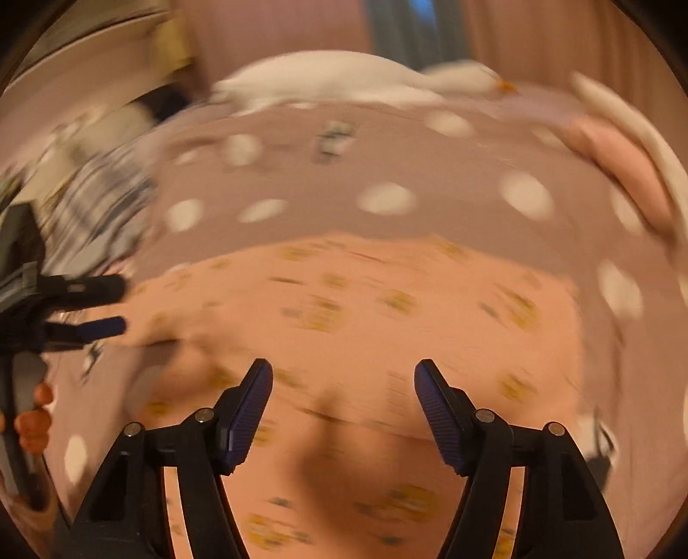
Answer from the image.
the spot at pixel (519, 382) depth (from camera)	0.147 m.
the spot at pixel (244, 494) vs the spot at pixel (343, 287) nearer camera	The spot at pixel (244, 494).
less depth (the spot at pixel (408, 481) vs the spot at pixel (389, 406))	The spot at pixel (408, 481).
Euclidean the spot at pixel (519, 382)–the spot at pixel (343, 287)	0.175 m.
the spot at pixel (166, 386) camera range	0.205 m.
